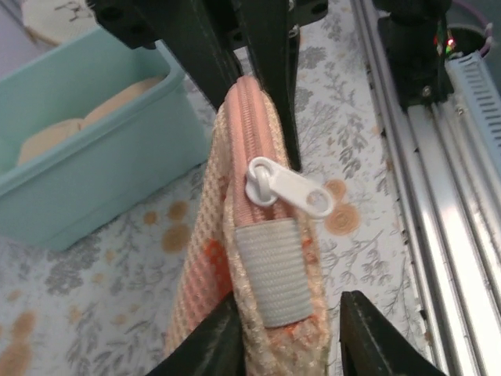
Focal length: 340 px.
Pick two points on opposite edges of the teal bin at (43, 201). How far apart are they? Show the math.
Actual size ≈ 23.1 cm
Edges: (26, 66), (110, 219)
Size in the image = √((110 − 26)² + (219 − 66)²) = 175 px
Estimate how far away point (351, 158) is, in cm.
42.5
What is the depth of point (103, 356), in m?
0.355
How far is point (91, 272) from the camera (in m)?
0.417
